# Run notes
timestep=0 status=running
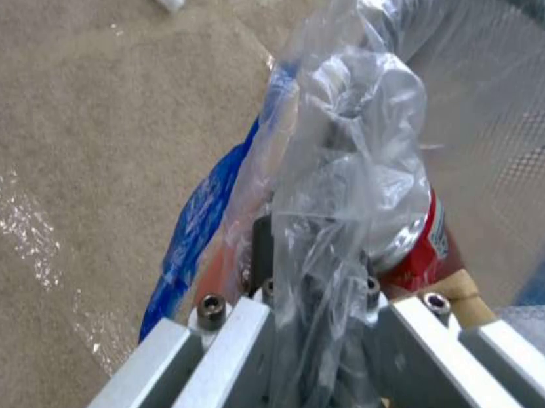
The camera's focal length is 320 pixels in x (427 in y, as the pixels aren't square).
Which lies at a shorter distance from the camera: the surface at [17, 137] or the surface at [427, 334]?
The surface at [427, 334] is nearer.
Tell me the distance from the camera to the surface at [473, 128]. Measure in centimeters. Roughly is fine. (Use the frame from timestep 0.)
Roughly 17 cm.
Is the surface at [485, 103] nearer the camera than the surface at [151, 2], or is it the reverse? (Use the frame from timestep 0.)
The surface at [485, 103], I think.
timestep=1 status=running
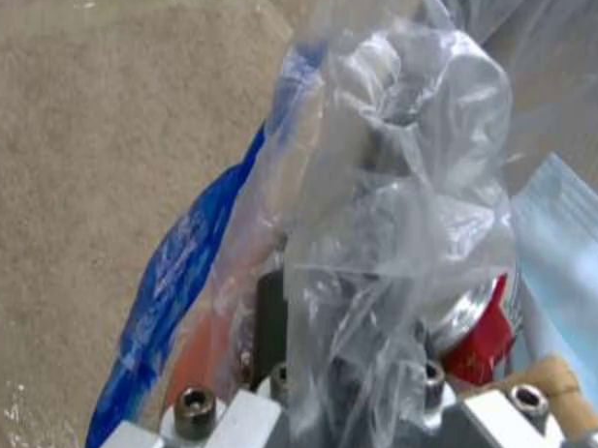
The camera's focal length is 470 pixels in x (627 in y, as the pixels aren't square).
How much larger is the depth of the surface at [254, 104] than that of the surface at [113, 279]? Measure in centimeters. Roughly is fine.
About 22 cm.
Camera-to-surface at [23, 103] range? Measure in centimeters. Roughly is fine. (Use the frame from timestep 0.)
I'd say 41 cm.
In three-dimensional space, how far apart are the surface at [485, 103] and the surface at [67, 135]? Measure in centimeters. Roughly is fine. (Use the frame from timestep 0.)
Straight line: 46 cm.
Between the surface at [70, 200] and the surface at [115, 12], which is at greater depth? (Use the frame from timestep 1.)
The surface at [115, 12], by depth.
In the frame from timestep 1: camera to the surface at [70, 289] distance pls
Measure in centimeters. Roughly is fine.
The depth is 38 cm.
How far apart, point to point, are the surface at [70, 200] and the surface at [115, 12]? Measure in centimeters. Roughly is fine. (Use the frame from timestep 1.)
It comes to 24 cm.
